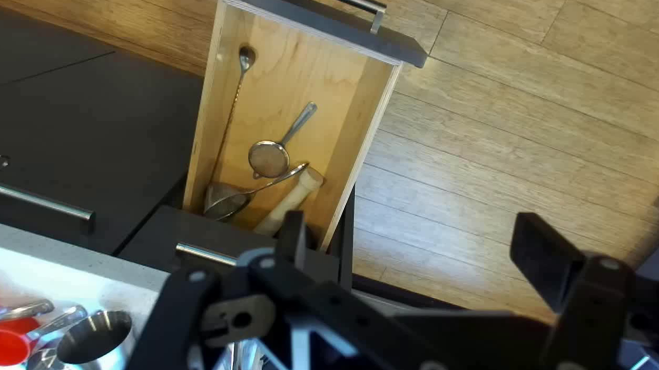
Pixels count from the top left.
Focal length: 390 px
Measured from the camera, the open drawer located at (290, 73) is 63.9 cm away.
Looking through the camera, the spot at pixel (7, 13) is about 110.5 cm away.
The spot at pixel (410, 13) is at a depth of 111.5 cm.
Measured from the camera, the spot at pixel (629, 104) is 120.1 cm away.
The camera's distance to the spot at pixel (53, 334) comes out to 49.8 cm.
